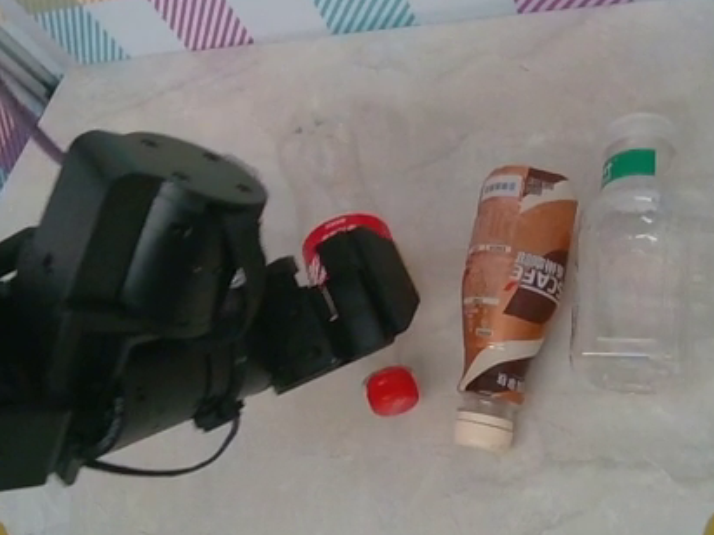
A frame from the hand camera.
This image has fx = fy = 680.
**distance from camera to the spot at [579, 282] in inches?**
14.7

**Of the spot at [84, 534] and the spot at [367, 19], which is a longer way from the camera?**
spot at [367, 19]

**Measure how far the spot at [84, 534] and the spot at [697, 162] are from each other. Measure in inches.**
19.3

